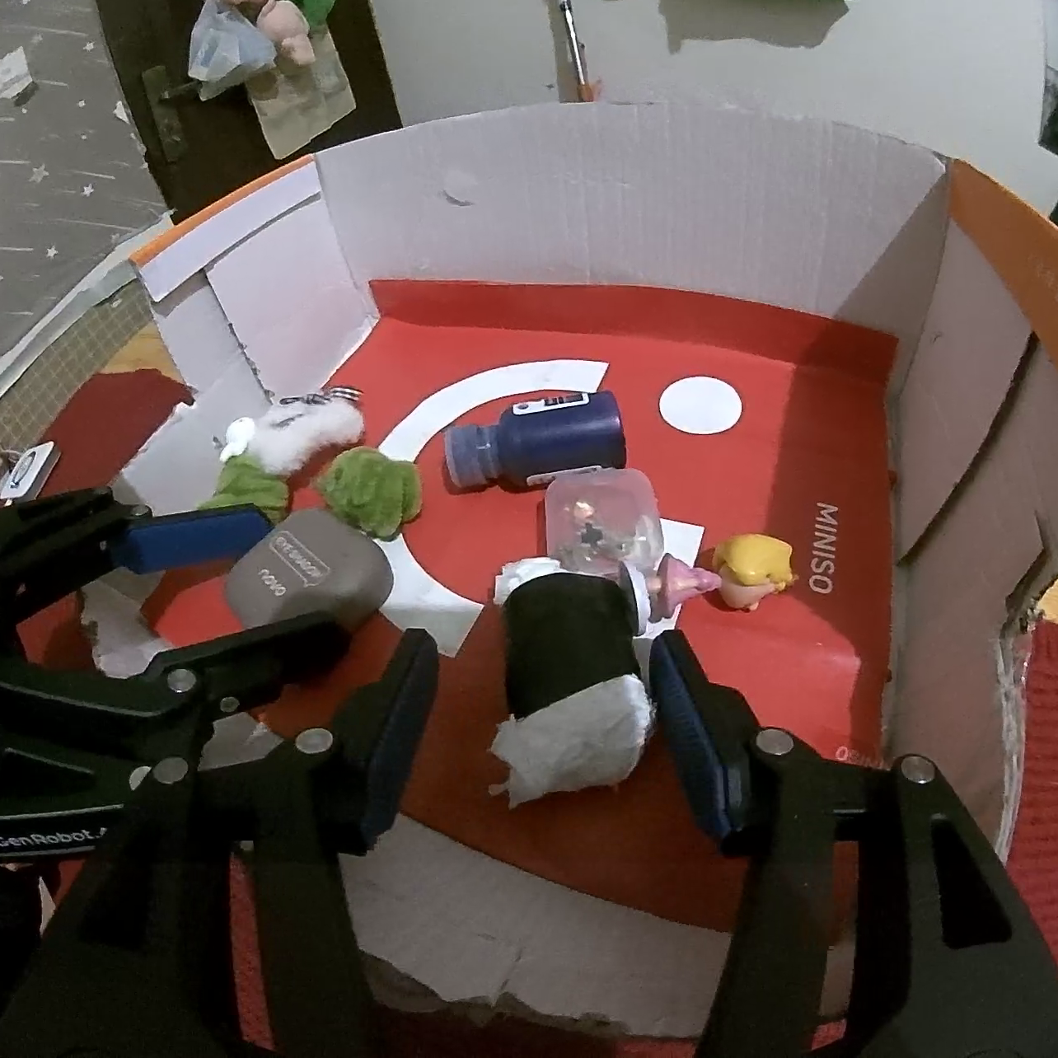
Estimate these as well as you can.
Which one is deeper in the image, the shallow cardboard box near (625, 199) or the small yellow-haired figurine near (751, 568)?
The shallow cardboard box is deeper.

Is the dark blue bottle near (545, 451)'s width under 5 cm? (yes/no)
yes

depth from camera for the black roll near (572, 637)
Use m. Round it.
Depth: 0.11 m.

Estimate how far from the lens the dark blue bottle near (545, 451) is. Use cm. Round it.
Depth: 16 cm.

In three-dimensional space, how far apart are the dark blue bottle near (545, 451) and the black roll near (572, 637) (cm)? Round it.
It comes to 7 cm.

